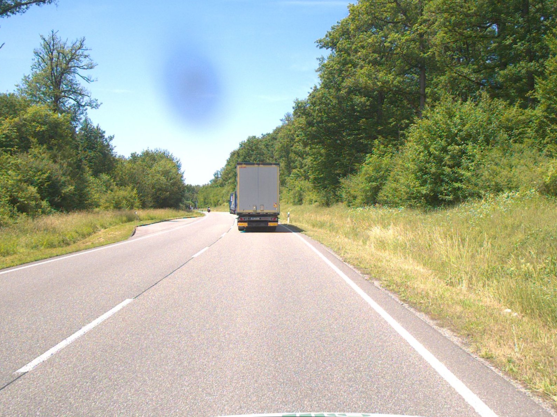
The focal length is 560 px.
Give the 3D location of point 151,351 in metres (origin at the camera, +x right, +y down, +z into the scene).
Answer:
(-1.37, 1.47, 6.10)

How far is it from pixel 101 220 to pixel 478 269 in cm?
3560

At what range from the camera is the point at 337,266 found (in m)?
14.4

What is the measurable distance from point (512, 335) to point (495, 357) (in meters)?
1.25

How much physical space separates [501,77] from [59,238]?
28209 millimetres

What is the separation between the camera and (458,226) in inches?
785

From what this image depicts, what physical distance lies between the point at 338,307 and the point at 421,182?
70.7 feet

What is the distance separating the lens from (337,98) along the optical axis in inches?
2603

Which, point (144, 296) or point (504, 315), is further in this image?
point (144, 296)

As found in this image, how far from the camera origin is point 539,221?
51.9ft

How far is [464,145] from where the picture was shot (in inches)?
1050

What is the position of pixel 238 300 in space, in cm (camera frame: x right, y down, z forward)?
(-65, 142, 916)

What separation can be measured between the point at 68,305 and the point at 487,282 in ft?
27.2

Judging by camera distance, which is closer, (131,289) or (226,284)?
(131,289)

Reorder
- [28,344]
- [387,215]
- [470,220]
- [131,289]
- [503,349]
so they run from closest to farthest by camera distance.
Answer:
[503,349] < [28,344] < [131,289] < [470,220] < [387,215]

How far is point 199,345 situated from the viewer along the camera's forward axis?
20.6ft

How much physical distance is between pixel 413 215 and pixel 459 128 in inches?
181

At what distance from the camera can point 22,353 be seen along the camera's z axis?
5.91m

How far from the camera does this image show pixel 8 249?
21326mm

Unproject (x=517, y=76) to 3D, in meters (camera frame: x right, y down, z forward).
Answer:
(15.53, -8.17, 35.96)

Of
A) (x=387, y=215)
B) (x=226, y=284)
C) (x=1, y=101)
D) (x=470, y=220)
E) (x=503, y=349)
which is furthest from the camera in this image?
(x=1, y=101)

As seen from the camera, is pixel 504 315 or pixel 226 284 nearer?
pixel 504 315

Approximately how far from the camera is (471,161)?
27450 millimetres
